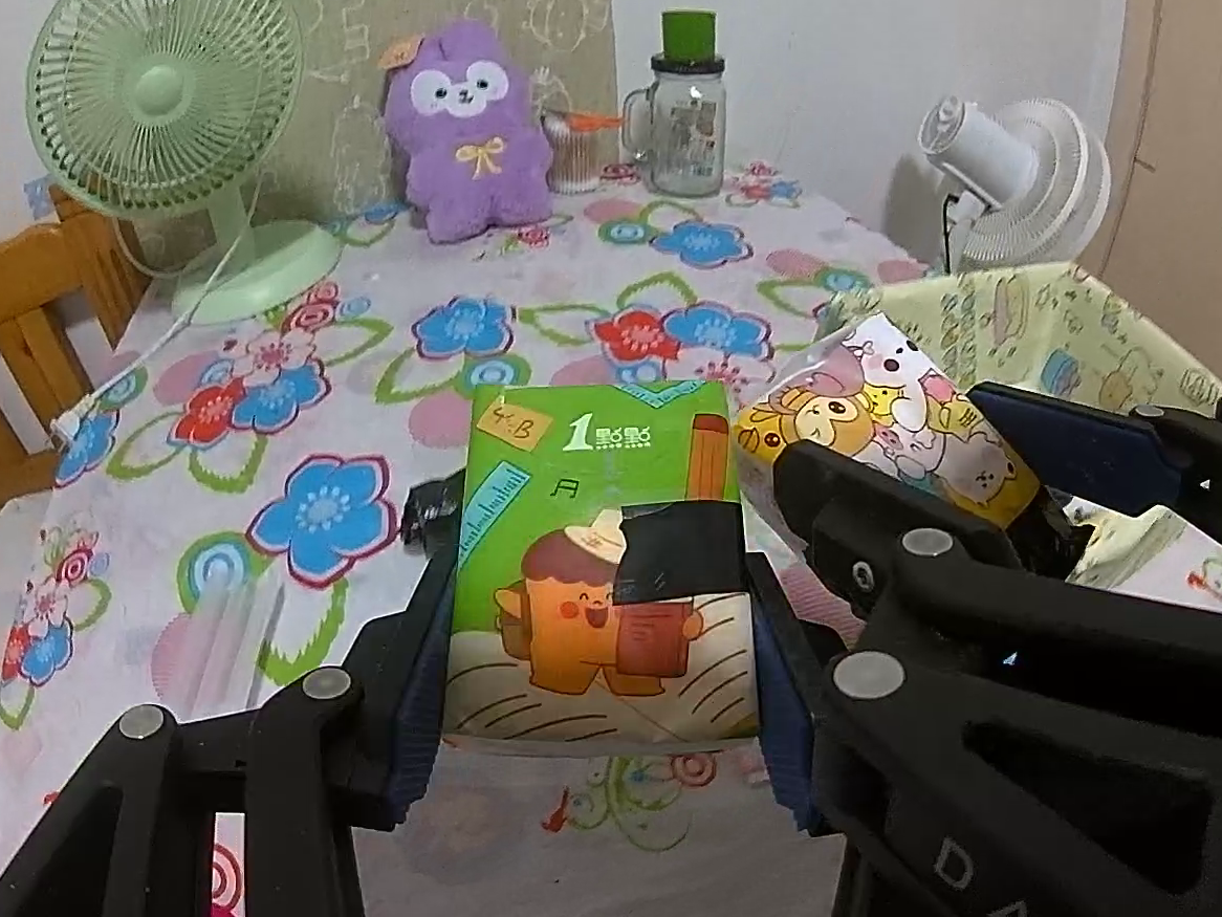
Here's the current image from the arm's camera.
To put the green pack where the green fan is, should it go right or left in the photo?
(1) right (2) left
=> (2) left
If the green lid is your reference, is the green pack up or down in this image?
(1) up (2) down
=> (2) down
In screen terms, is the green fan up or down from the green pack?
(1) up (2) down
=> (1) up
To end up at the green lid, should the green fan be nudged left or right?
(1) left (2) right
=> (2) right
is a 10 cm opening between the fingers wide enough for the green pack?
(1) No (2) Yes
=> (2) Yes
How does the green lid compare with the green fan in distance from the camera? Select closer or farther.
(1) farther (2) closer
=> (1) farther
